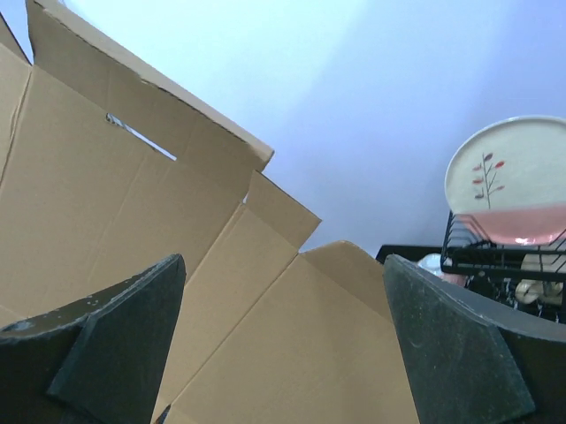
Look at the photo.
Would a 0.51 in advance of the TCP along its approach vector fall short of the cardboard at (286, 339)?
yep
